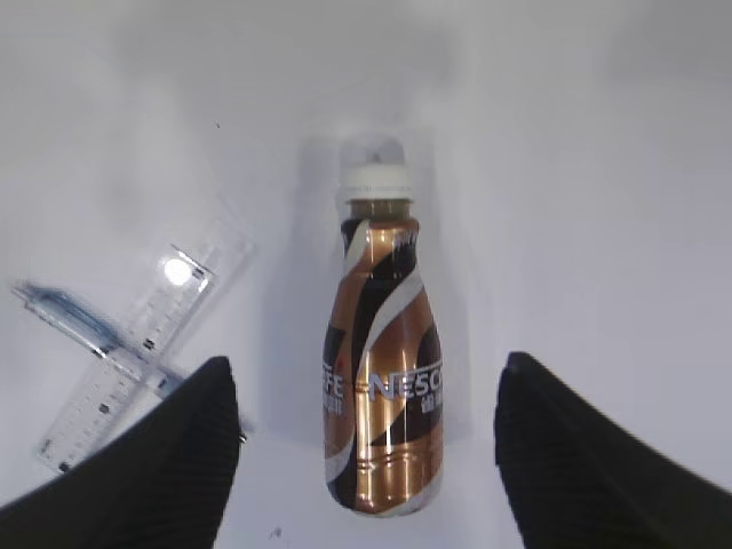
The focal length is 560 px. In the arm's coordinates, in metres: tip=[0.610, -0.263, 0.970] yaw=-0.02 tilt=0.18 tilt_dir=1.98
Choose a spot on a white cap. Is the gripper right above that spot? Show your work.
White cap: pixel (374, 174)
Where the gripper would land: (379, 231)
Offset right in the picture ≈ -0.002 m
Offset up in the picture ≈ 0.025 m
Picture right, in the arm's axes = (cos(yaw), sin(yaw)) = (cos(-0.02), sin(-0.02)) = (1.000, -0.020)
Picture up, in the arm's axes = (-sin(yaw), cos(yaw)) = (0.020, 1.000)
Move = offset right × picture right + offset up × picture up = -0.002 × (1.000, -0.020) + 0.025 × (0.020, 1.000) = (-0.002, 0.025) m
New position = tip + move = (0.610, -0.263) + (-0.002, 0.025) = (0.608, -0.238) m
Distance to move = √((-0.002)² + 0.025²) = 0.025 m
Lined up (within 0.02 m)? 0.025 ≥ 0.02, so no
